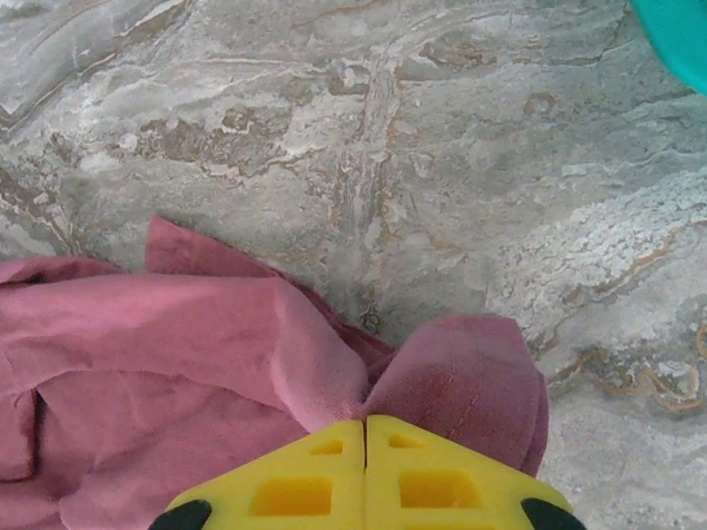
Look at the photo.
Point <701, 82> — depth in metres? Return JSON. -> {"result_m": 0.121}
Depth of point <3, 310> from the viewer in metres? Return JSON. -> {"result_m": 0.335}
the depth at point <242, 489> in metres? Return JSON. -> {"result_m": 0.068}
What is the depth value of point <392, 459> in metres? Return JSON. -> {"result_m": 0.075}
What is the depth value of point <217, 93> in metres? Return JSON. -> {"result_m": 0.318}
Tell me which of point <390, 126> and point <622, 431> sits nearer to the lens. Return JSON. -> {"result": "point <622, 431>"}
